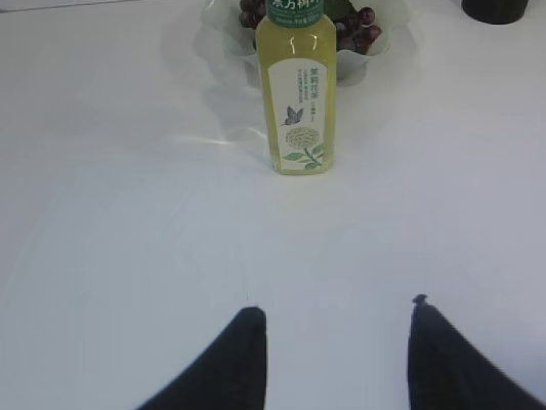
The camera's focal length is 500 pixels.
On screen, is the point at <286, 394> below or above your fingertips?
below
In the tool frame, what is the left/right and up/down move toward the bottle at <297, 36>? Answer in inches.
1.0 inches left, then 2.3 inches up
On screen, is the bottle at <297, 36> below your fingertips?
no
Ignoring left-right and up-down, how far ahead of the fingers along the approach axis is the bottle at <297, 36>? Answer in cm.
28.1 centimetres
